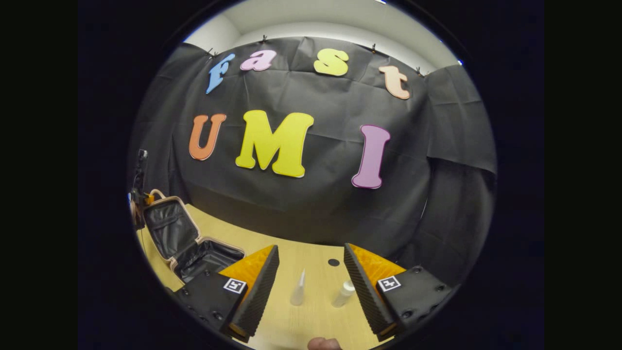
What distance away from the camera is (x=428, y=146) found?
692 mm

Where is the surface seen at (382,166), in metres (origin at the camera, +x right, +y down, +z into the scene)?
(0.344, -0.122, 0.695)

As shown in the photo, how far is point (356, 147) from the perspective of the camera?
0.67 m

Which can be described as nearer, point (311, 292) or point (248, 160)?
point (311, 292)

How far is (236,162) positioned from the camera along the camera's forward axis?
742mm

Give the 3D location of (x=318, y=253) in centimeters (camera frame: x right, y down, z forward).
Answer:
(4.0, 35.2, 71.9)

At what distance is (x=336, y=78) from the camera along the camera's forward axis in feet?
1.99

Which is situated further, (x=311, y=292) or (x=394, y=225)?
(x=394, y=225)

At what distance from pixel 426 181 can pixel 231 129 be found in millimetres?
1105

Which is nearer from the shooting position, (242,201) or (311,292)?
(311,292)

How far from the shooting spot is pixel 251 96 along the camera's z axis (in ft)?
2.16

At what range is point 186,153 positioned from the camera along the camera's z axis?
0.77m

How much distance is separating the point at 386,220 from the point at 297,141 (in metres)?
0.63

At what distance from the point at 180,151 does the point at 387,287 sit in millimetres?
1206

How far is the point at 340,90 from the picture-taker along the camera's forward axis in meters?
0.62

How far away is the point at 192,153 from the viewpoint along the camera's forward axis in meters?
0.77

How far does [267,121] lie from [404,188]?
2.557ft

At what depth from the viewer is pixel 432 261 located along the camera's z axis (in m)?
0.61

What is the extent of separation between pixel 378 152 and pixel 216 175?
84.7 cm

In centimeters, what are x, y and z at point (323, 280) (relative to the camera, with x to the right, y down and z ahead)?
(5.5, 40.9, 53.8)

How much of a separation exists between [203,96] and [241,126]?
0.45 m
